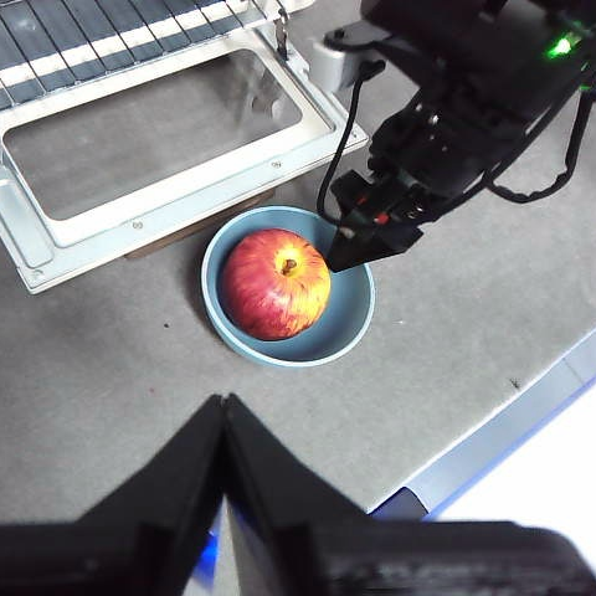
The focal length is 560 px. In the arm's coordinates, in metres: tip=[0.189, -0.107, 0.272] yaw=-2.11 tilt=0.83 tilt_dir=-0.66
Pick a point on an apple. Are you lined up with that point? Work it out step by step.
Apple: at (276, 276)
Going straight down, the gripper lands at: (171, 531)
Offset right in the image ≈ 0.059 m
Offset up in the image ≈ 0.148 m
Image right, in the arm's axes = (cos(yaw), sin(yaw)) = (cos(-2.11), sin(-2.11)) = (-0.513, -0.858)
Image up, in the arm's axes = (-sin(yaw), cos(yaw)) = (0.858, -0.513)
Move = offset right × image right + offset up × image up = 0.059 × (-0.513, -0.858) + 0.148 × (0.858, -0.513) = (0.097, -0.127) m
Target = tip + move = (0.189, -0.107) + (0.097, -0.127) = (0.286, -0.234) m
Distance to move = √(0.097² + (-0.127)²) = 0.160 m
Lined up (within 0.02 m)? 0.160 ≥ 0.02, so no
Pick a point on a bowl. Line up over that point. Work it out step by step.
Bowl: at (342, 325)
Going straight down, the gripper lands at: (171, 531)
Offset right in the image ≈ 0.111 m
Offset up in the image ≈ 0.130 m
Image right, in the arm's axes = (cos(yaw), sin(yaw)) = (cos(-2.11), sin(-2.11)) = (-0.513, -0.858)
Image up, in the arm's axes = (-sin(yaw), cos(yaw)) = (0.858, -0.513)
Move = offset right × image right + offset up × image up = 0.111 × (-0.513, -0.858) + 0.130 × (0.858, -0.513) = (0.055, -0.162) m
Target = tip + move = (0.189, -0.107) + (0.055, -0.162) = (0.244, -0.269) m
Distance to move = √(0.055² + (-0.162)²) = 0.171 m
Lined up before moving (within 0.02 m)? 0.171 ≥ 0.02, so no
